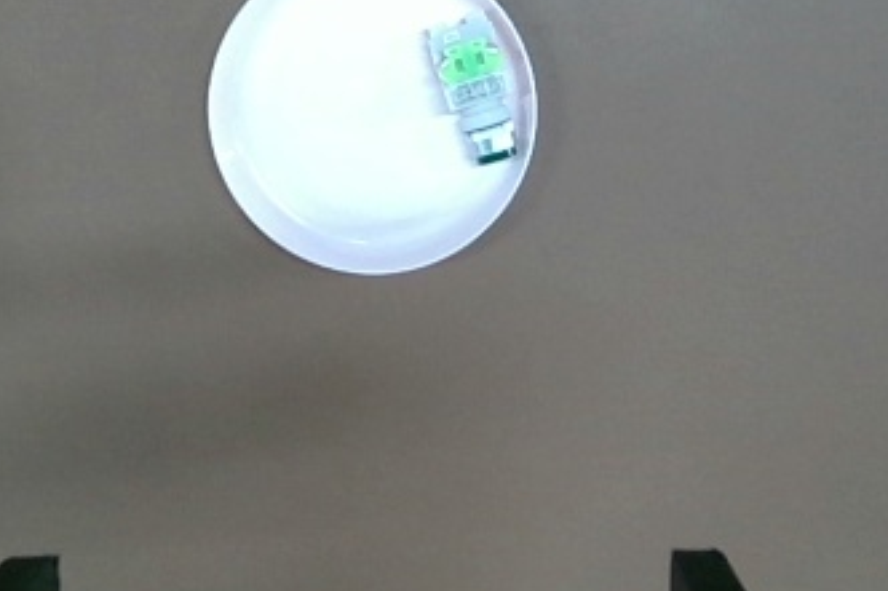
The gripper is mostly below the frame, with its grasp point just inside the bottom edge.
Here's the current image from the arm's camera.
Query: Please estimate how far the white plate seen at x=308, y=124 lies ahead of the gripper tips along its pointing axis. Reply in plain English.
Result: Looking down the gripper's axis, the fingertips are behind the white plate by 441 mm.
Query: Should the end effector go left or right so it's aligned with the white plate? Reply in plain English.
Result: Relative to my fingers, the white plate is on my left.
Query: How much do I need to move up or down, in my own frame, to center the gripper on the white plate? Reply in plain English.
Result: In the end effector frame, the vertical misalignment between the approach axis and the white plate is 51 mm up.
